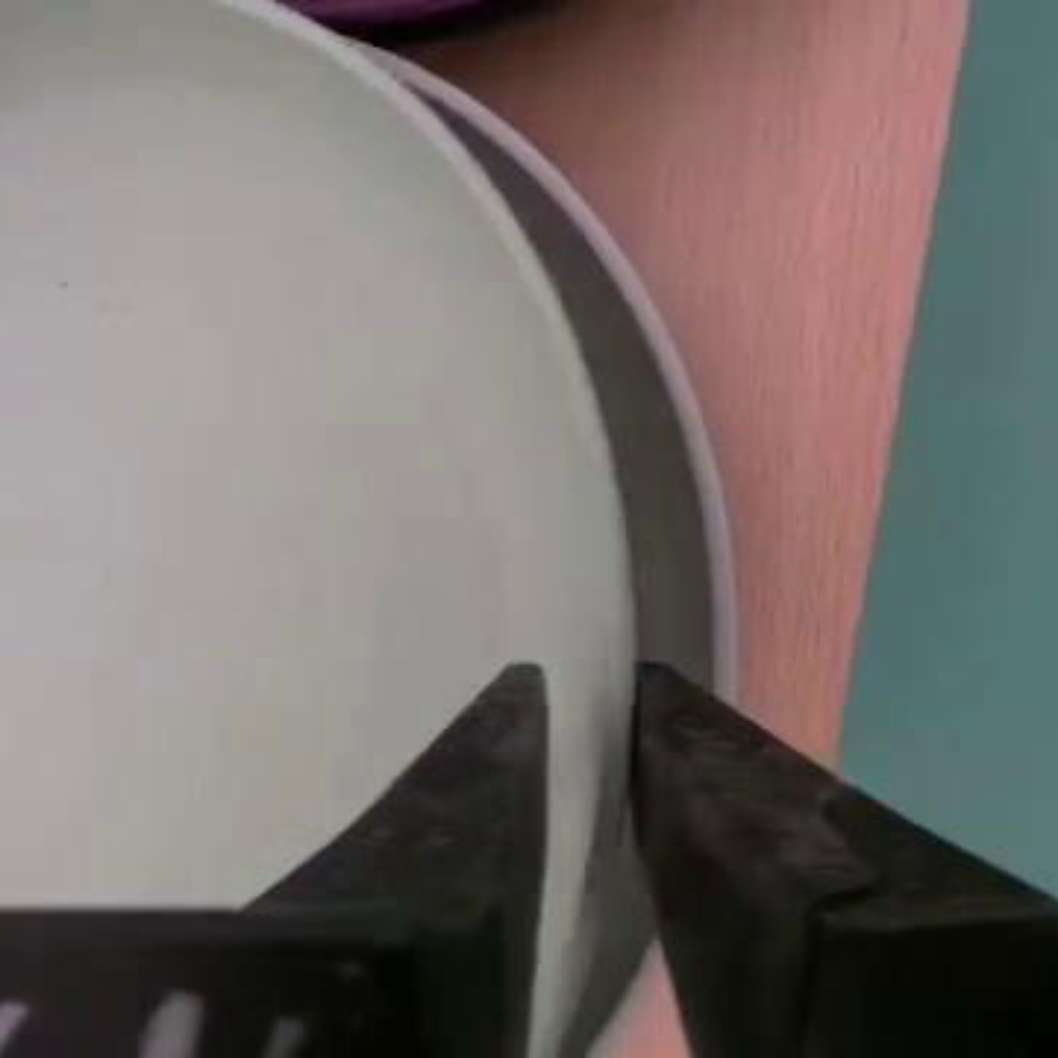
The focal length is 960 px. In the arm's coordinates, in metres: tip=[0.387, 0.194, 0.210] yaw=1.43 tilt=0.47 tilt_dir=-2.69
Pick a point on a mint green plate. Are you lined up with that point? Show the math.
Mint green plate: pixel (77, 504)
Going straight down, the gripper lands at: (730, 618)
Error right in the image ≈ -0.103 m
Error up in the image ≈ 0.029 m
Image right, in the arm's axes = (cos(yaw), sin(yaw)) = (cos(1.43), sin(1.43)) = (0.140, 0.990)
Image up, in the arm's axes = (-sin(yaw), cos(yaw)) = (-0.990, 0.140)
Move = error right · image right + error up · image up = -0.103 · (0.140, 0.990) + 0.029 · (-0.990, 0.140) = (-0.043, -0.098) m
Target = tip + move = (0.387, 0.194) + (-0.043, -0.098) = (0.344, 0.096) m
Length of the move = √((-0.043)² + (-0.098)²) = 0.107 m
Lined up (within 0.02 m)? 0.107 ≥ 0.02, so no
